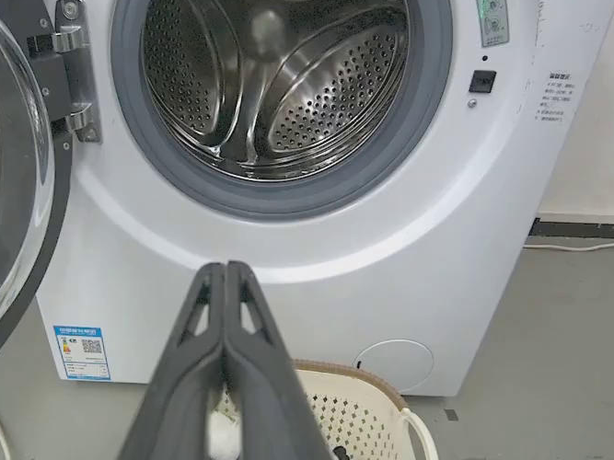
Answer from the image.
How much distance lies between point (503, 272) and point (419, 18), point to point?
A) 315 millimeters
B) 212 millimeters
A)
Is point (178, 207) more remote from the camera than point (397, 368)?
A) No
B) Yes
A)
Measured from the camera, is point (406, 327) farther than point (364, 21)?
A) Yes
B) No
B)
please estimate depth for point (66, 195)
A) 432 millimeters
B) 222 millimeters
A)
Length of the straight line joining point (406, 327) and point (397, 368)?
A) 19 millimeters
B) 79 millimeters
C) 39 millimeters
D) 161 millimeters
B)
How far is point (503, 272) from where the picture was taken?
A) 1277 millimeters
B) 585 millimeters
B)
At what distance from the camera does point (419, 18) appear?
A) 452 millimeters
B) 283 millimeters
A)
